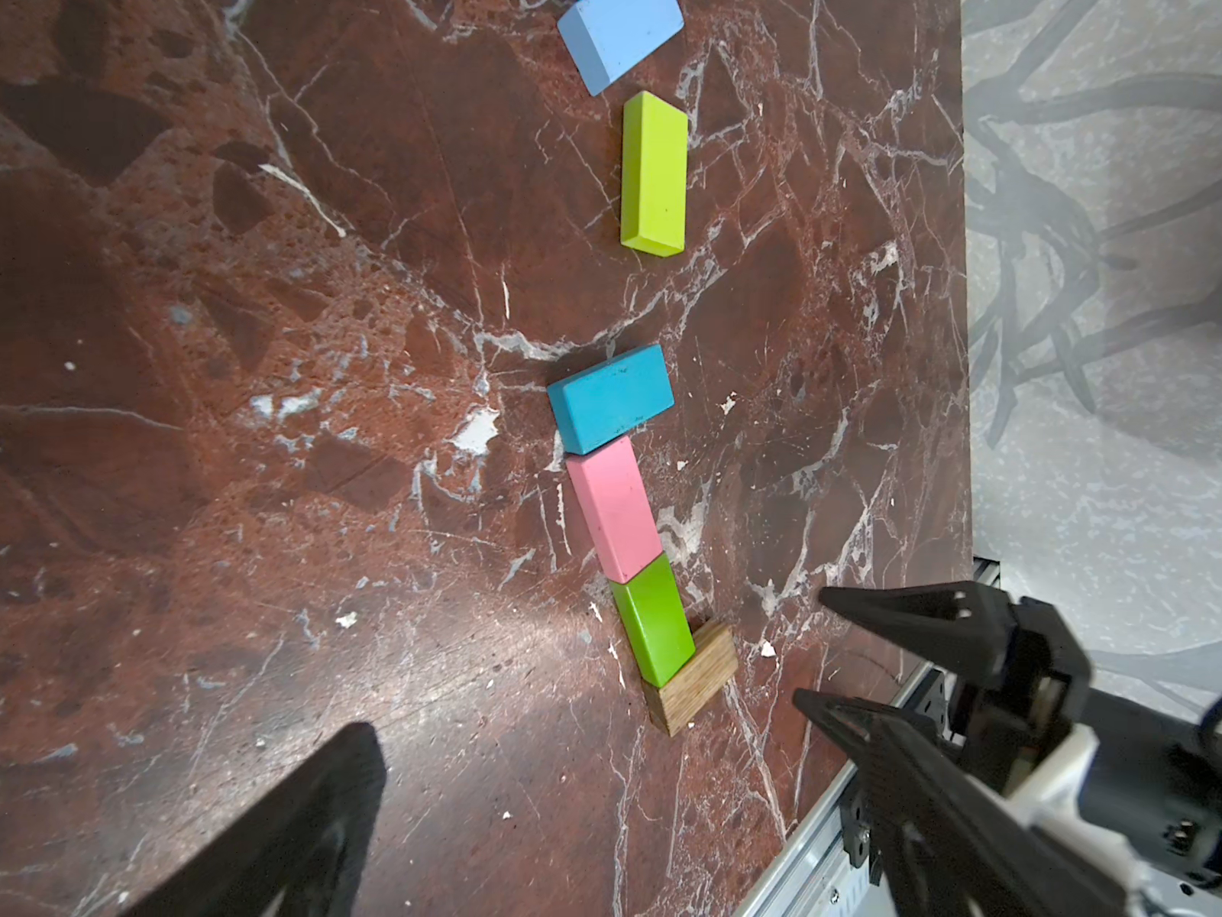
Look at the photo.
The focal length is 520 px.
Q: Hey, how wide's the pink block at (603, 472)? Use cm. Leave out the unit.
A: 3.2
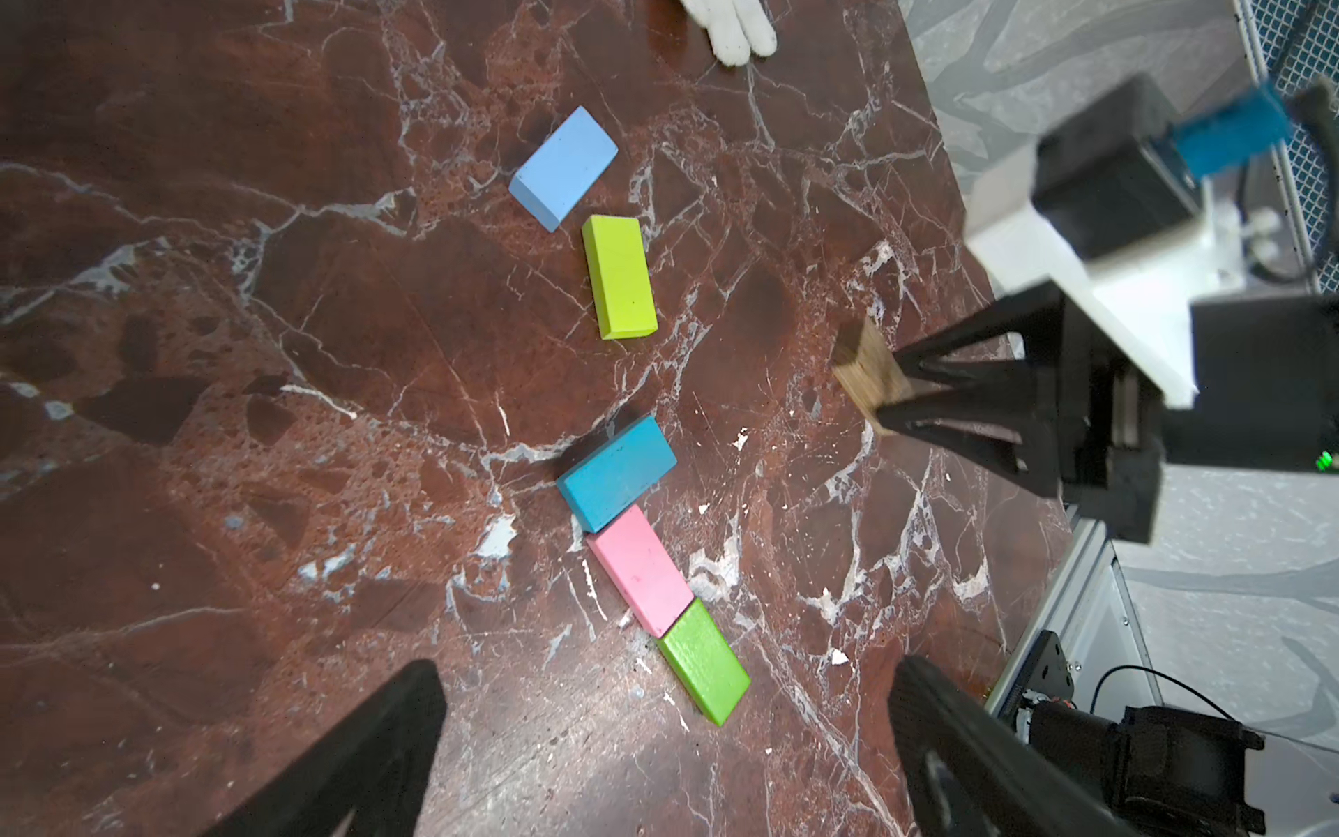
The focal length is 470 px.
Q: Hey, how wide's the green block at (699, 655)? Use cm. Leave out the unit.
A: 3.1
